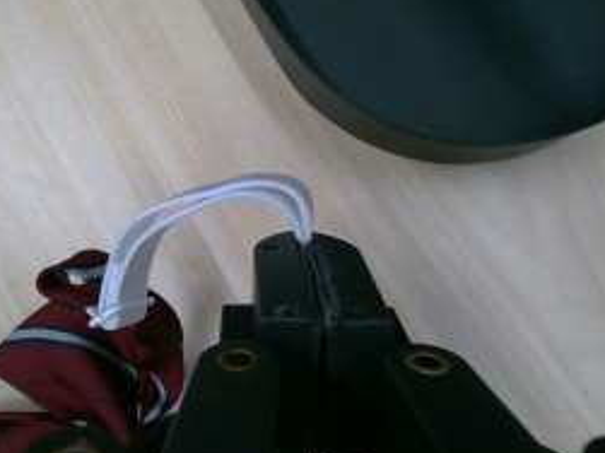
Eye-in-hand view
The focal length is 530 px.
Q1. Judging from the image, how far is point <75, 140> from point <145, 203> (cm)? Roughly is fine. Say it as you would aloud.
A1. Four centimetres

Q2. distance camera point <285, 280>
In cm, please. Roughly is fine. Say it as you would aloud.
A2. Nine centimetres

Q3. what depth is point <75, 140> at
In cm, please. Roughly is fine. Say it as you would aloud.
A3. Nineteen centimetres

